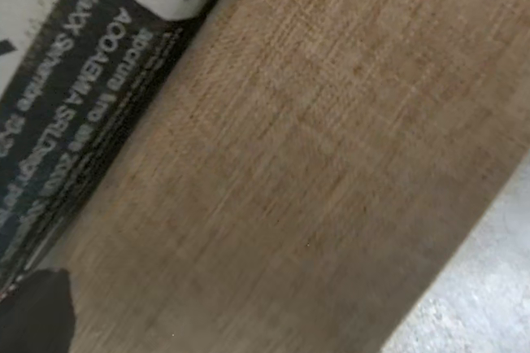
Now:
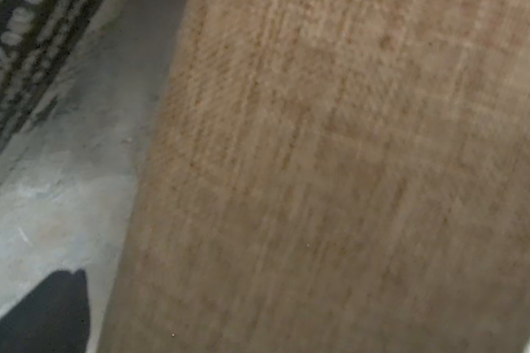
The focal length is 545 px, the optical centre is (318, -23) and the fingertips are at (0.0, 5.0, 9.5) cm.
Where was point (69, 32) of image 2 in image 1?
[112, 138]
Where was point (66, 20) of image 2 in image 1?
[112, 130]
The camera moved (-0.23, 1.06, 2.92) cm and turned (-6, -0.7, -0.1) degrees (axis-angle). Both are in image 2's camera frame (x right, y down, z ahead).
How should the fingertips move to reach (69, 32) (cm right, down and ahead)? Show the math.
Match in image 1: (112, 138)
Lens distortion: small
Without the rotation = (112, 138) rotated by (6, 0.7, 0.1) degrees = (124, 77)
Parallax in x = 124 − 69 = 55 px
Pixels from centre = 124 − 318 = -194 px
Depth = (focal length × move right − pixels from centre × move ahead) ÷ parallax = (545 × (-0.23) − (-194) × 2.92) ÷ 55 = (-125.35 − (-566.48)) ÷ 55 = 441.13 ÷ 55 = 8.0 cm
Right of the camera = (x − centre x) × depth ÷ focal length = (69 − 318) × 8.0 ÷ 545 = -3.7 cm
Down from the camera = (y − centre y) × depth ÷ focal length = (32 − (-23)) × 8.0 ÷ 545 = 0.8 cm
From the fingertips = (right, down, depth) − fingertips = (-3.7, 0.8, 8.0) − (0.0, 5.0, 9.5) = (-3.7, -4.2, -1.5) cm
Would the fingertips close on that exact spot? no
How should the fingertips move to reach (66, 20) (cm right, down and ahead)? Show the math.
Match in image 1: (112, 130)
Lens distortion: small
Without the rotation = (112, 130) rotated by (6, 0.7, 0.1) degrees = (124, 69)
Parallax in x = 124 − 66 = 58 px
Pixels from centre = 124 − 318 = -194 px
Depth = (focal length × move right − pixels from centre × move ahead) ÷ parallax = (545 × (-0.23) − (-194) × 2.92) ÷ 58 = (-125.35 − (-566.48)) ÷ 58 = 441.13 ÷ 58 = 7.6 cm
Right of the camera = (x − centre x) × depth ÷ focal length = (66 − 318) × 7.6 ÷ 545 = -3.5 cm
Down from the camera = (y − centre y) × depth ÷ focal length = (20 − (-23)) × 7.6 ÷ 545 = 0.6 cm
From the fingertips = (right, down, depth) − fingertips = (-3.5, 0.6, 7.6) − (0.0, 5.0, 9.5) = (-3.5, -4.4, -1.9) cm
Would the fingertips close on that exact spot? no
